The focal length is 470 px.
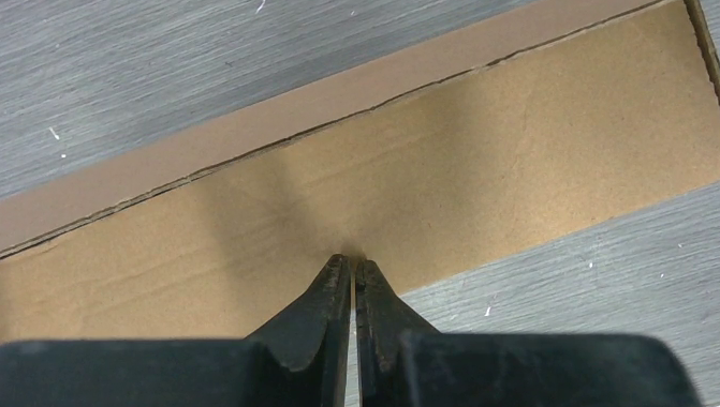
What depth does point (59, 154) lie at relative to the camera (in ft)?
1.123

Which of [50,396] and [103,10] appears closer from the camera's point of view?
[50,396]

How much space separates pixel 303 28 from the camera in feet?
1.054

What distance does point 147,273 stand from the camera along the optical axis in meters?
0.158

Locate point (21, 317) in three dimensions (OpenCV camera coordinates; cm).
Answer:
(-12.0, 4.1, 16.1)

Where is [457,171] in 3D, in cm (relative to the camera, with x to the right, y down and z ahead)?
(3.1, -1.0, 14.7)

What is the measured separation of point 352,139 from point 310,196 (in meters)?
0.023

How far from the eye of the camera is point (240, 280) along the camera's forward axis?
156 millimetres

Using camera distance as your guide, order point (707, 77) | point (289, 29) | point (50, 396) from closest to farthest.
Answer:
point (50, 396)
point (707, 77)
point (289, 29)

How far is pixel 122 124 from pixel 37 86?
70mm

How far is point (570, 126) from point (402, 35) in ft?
0.652

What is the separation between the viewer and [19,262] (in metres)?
0.158

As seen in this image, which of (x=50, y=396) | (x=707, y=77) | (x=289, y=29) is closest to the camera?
(x=50, y=396)

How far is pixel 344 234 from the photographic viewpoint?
5.98 inches

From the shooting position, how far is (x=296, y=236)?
0.502ft

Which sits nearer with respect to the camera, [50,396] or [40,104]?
[50,396]

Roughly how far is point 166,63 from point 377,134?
0.802ft

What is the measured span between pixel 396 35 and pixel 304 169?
0.201 m

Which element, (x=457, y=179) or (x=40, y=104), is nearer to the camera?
(x=457, y=179)

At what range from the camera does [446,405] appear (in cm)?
3.1

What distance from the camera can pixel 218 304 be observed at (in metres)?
0.158

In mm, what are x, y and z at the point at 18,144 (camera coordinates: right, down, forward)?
(-255, -45, 343)

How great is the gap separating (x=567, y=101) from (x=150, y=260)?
0.145m
